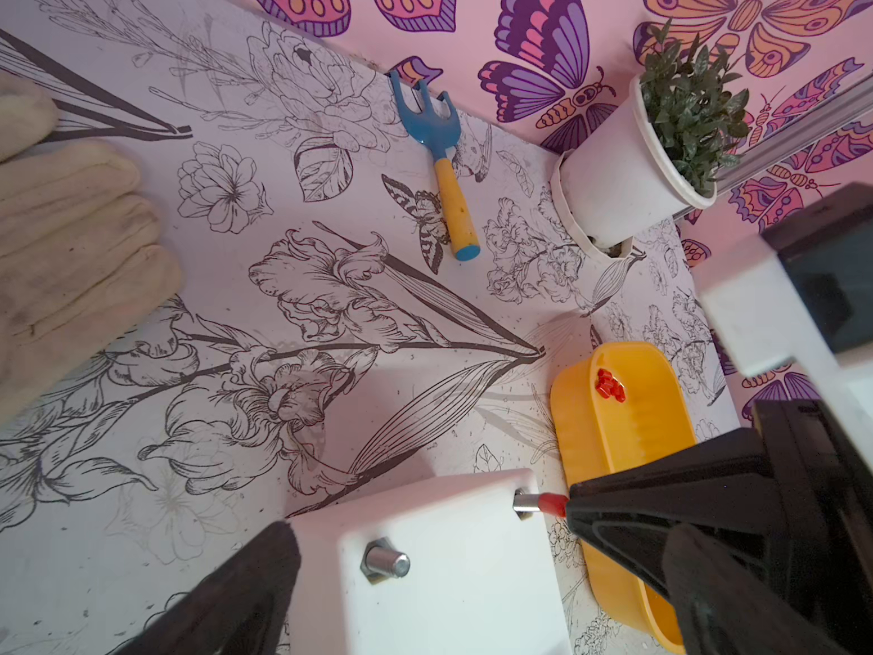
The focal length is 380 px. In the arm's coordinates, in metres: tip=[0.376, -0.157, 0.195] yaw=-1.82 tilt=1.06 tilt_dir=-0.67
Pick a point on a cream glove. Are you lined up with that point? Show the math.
Cream glove: at (68, 270)
Going straight down, the gripper lands at: (371, 539)
Gap right in the picture ≈ -0.139 m
Gap up in the picture ≈ 0.114 m
Picture right, in the arm's axes = (cos(yaw), sin(yaw)) = (cos(-1.82), sin(-1.82)) = (-0.247, -0.969)
Picture up, in the arm's axes = (-sin(yaw), cos(yaw)) = (0.969, -0.247)
Move = gap right × picture right + gap up × picture up = -0.139 × (-0.247, -0.969) + 0.114 × (0.969, -0.247) = (0.145, 0.107) m
New position = tip + move = (0.376, -0.157) + (0.145, 0.107) = (0.521, -0.050) m
Distance to move = √(0.145² + 0.107²) = 0.180 m
Lined up (within 0.02 m)? 0.180 ≥ 0.02, so no
